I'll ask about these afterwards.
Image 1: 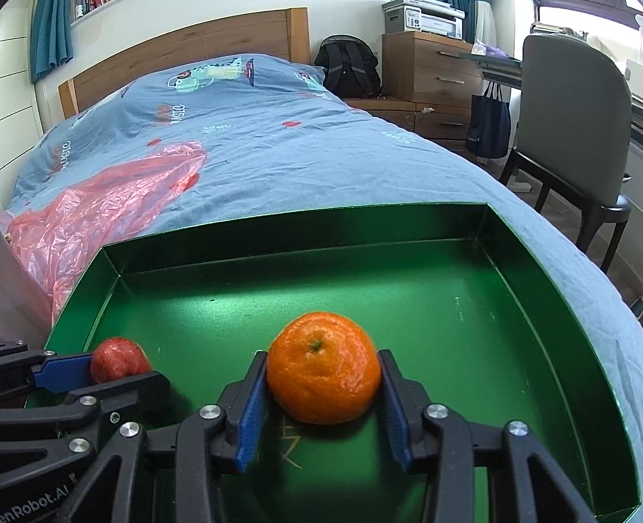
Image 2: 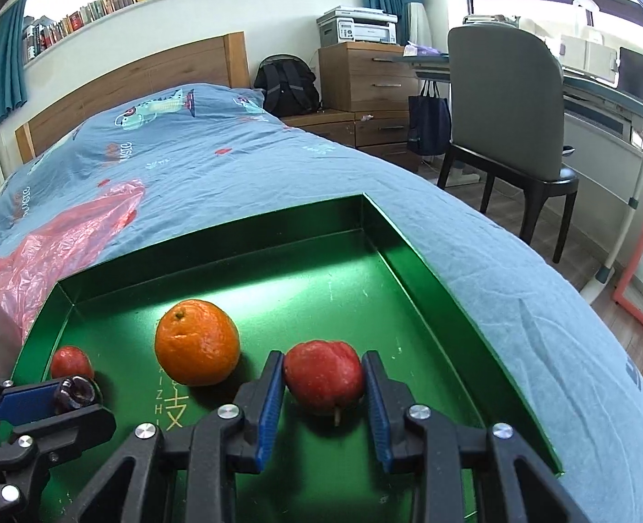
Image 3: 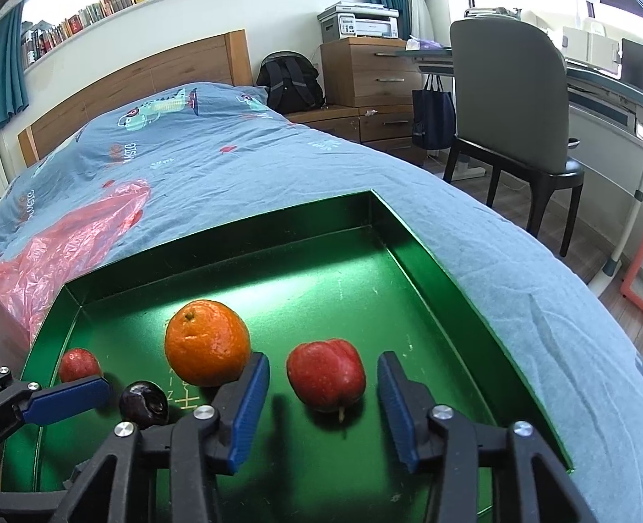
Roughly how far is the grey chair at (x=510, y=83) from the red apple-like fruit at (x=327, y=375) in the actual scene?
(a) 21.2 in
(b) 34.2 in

(b)

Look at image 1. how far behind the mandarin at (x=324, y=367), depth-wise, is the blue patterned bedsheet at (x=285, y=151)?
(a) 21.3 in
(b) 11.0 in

(b)

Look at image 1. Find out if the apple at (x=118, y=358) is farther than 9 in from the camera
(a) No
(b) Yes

(a)

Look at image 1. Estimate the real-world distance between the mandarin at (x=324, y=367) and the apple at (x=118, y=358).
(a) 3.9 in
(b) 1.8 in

(a)

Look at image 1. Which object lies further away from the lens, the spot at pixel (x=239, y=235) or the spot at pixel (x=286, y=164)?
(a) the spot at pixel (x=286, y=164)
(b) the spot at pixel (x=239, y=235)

(a)

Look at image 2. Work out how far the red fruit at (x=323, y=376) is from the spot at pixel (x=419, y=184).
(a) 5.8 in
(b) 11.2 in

(b)

